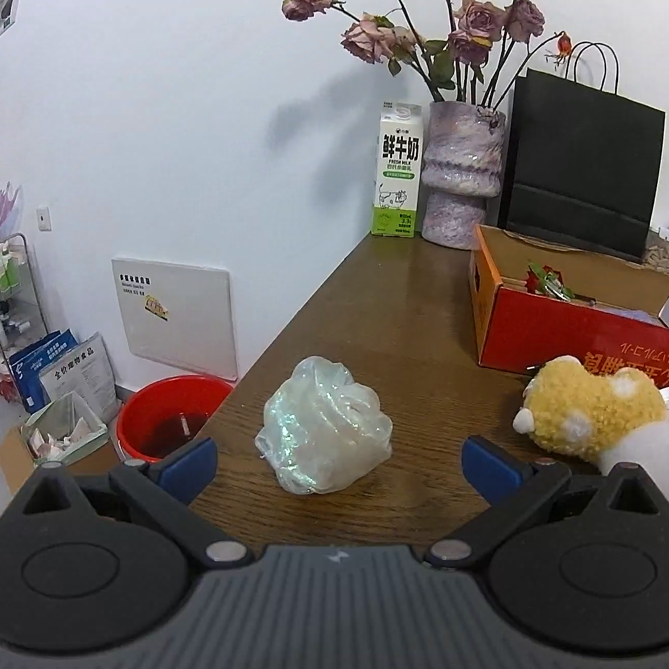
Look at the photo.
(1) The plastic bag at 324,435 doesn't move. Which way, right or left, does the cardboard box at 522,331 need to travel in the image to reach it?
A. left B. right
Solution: A
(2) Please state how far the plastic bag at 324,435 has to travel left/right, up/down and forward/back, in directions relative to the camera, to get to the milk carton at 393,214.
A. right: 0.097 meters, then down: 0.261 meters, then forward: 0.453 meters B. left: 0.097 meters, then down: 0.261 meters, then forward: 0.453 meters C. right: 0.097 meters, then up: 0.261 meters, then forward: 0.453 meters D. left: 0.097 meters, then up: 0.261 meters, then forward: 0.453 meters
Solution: C
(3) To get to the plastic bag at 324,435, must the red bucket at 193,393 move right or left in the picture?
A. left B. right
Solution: B
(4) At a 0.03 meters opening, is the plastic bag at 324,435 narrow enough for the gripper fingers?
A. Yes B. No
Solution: B
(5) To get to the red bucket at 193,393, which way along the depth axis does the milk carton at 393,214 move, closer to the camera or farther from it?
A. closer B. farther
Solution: B
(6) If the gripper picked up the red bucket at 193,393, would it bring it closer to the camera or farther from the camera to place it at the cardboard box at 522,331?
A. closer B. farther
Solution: A
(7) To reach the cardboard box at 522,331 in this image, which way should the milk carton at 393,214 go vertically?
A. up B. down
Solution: B
